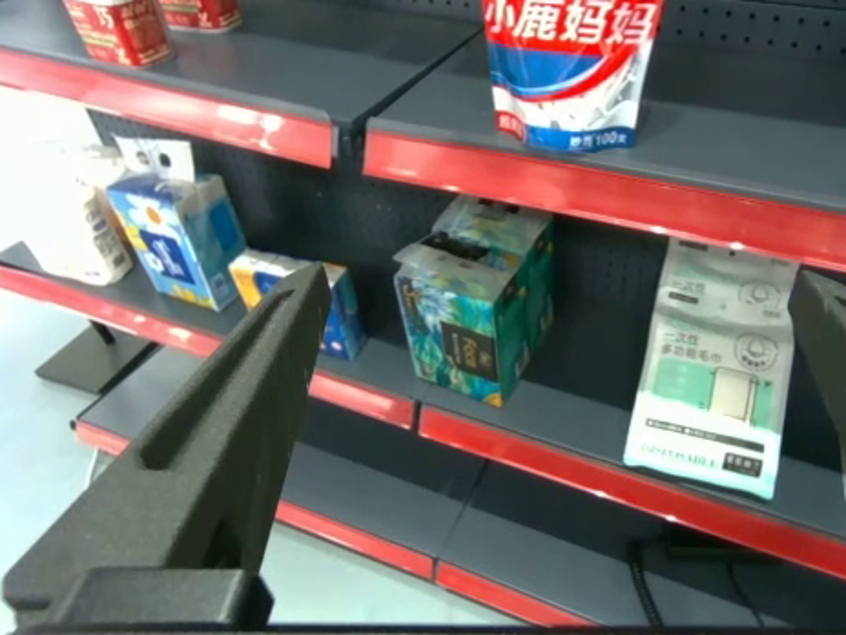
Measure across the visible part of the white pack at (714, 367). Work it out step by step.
Actual span ≈ 16.5 cm
Endpoints: (647, 353), (787, 383)
Apparent span = sqrt((787 - 647)^2 + (383 - 353)^2) = 143 px
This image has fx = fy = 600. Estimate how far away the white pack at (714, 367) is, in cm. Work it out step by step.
Distance = focal length * actual span / apparent span = 600 * 16.5 / 143 = 69.2 cm
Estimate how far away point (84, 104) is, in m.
0.599
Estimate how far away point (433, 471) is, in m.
1.061
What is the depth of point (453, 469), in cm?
106.6
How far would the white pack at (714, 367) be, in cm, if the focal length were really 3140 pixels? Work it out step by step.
Distance = focal length * actual span / apparent span = 3140 * 16.5 / 143 = 362.3 cm
